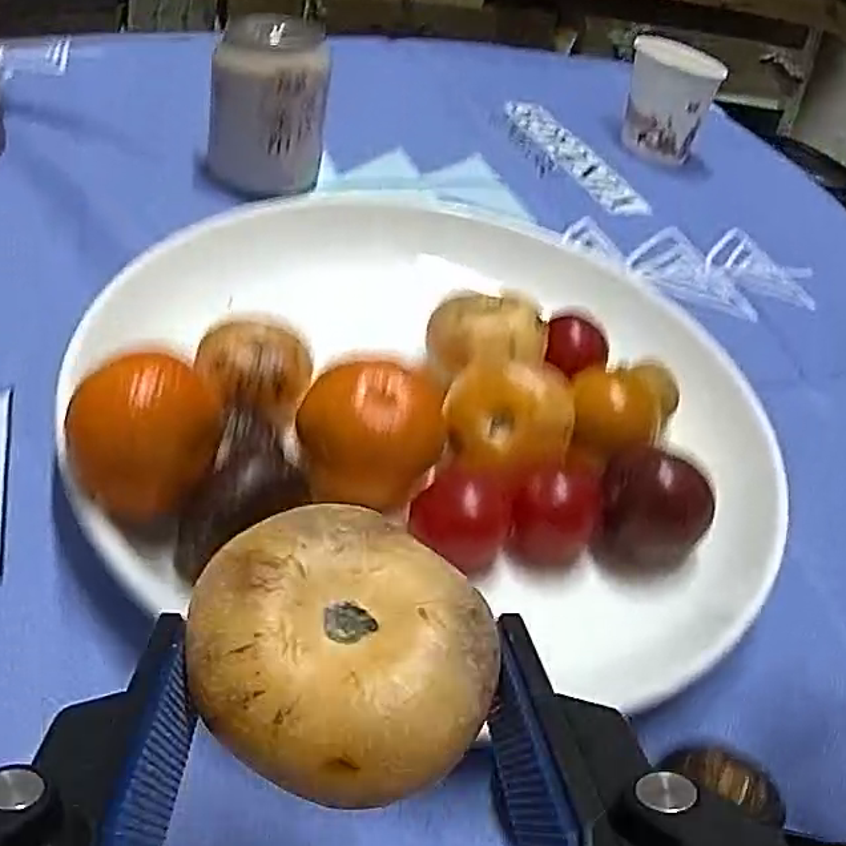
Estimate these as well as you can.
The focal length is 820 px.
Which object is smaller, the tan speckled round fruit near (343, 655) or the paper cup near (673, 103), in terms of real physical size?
the tan speckled round fruit
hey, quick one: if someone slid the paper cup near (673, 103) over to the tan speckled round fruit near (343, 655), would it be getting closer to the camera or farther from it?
closer
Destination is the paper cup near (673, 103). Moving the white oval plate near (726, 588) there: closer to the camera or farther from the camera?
farther
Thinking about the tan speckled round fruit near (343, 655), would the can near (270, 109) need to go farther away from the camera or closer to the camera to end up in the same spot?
closer
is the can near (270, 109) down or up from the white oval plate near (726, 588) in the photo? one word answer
up
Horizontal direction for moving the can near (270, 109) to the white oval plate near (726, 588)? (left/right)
right
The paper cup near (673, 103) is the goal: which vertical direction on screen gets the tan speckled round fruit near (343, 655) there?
up
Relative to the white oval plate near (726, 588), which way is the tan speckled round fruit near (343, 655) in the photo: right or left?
left
